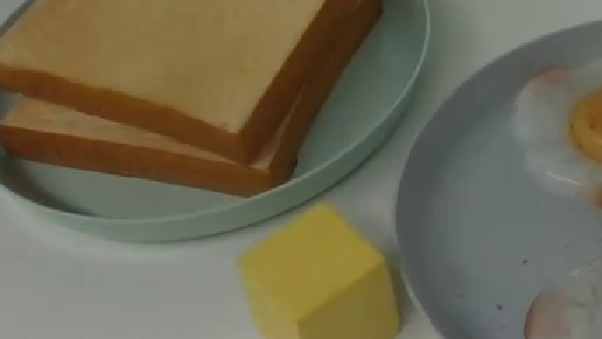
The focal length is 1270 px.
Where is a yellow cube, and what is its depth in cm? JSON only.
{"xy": [317, 282], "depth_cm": 38.5}
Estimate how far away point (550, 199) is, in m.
0.442
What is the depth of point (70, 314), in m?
0.438
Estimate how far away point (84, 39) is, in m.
0.487
